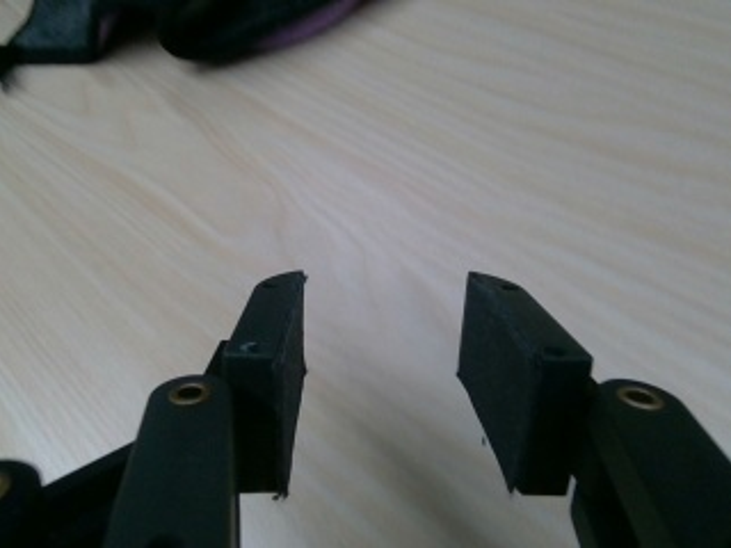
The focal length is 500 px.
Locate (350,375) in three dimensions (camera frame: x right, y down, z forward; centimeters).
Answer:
(-0.5, 3.1, 15.1)

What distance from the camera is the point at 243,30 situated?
0.758ft

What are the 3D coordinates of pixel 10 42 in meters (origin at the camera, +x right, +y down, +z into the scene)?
(-0.192, -0.126, 0.255)

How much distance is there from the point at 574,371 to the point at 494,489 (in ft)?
0.243

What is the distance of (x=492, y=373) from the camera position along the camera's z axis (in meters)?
0.088

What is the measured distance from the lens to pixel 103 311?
168 millimetres

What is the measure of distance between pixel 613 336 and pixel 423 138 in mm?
104

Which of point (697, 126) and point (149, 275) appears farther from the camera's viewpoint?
point (697, 126)

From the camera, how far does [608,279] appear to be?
164 mm

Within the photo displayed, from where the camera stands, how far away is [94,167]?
209 mm

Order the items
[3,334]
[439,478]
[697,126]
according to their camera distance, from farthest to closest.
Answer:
[697,126] → [3,334] → [439,478]

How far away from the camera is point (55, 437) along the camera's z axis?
0.145 m

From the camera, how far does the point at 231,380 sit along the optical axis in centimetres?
7.1

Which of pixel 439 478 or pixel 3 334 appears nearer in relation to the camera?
pixel 439 478

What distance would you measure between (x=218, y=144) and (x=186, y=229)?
0.152 feet

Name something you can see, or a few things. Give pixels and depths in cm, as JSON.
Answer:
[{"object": "cloth", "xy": [229, 26], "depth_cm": 23.1}]

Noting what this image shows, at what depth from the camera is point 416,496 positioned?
0.432 ft

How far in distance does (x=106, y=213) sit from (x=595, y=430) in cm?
18.9
